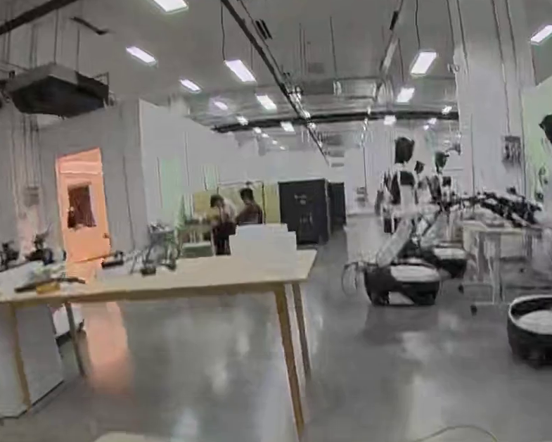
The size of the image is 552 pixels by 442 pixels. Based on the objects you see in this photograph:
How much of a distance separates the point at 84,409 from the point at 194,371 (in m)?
0.807

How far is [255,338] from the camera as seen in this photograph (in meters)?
3.193

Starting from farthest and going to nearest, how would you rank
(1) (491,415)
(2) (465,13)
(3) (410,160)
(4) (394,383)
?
(2) (465,13), (3) (410,160), (4) (394,383), (1) (491,415)

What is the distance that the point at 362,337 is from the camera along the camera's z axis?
2890 mm

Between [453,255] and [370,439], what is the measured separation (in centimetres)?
332.1

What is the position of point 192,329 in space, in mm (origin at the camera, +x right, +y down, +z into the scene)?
(-794, 992, 3596)

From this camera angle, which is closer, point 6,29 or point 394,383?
point 394,383

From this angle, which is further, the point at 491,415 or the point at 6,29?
the point at 6,29

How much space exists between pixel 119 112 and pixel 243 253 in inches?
230.41

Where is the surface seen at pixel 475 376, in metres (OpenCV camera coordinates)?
(1.170, 0.871, 2.007)

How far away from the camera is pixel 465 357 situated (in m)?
2.282

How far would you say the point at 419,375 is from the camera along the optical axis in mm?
2140

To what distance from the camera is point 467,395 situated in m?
1.808

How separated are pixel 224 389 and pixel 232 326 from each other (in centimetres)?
133.1

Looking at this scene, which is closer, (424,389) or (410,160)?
(424,389)

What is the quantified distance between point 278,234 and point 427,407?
1.146 metres

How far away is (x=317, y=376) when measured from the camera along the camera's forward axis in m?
2.303

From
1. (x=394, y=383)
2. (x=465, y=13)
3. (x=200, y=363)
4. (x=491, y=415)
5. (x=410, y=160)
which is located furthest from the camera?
(x=465, y=13)

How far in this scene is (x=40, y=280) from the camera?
6.812 ft

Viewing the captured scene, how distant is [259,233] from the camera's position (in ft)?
6.015

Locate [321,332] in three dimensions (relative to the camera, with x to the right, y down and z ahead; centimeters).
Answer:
(36.0, 89.1, 310.8)

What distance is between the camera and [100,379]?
248.1 cm

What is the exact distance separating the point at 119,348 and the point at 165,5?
370.9 centimetres
